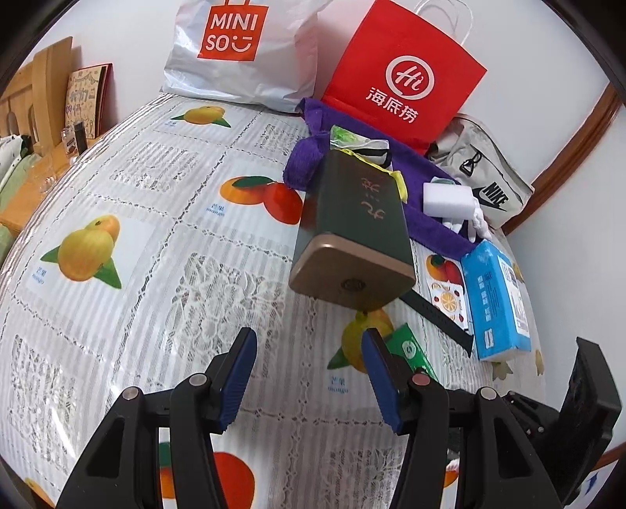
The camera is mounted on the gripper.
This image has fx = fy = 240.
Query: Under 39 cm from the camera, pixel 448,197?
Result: yes
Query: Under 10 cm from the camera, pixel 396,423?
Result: yes
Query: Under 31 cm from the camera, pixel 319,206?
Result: yes
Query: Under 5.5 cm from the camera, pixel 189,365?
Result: no
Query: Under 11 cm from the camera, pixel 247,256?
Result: no
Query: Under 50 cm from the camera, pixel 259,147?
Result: yes
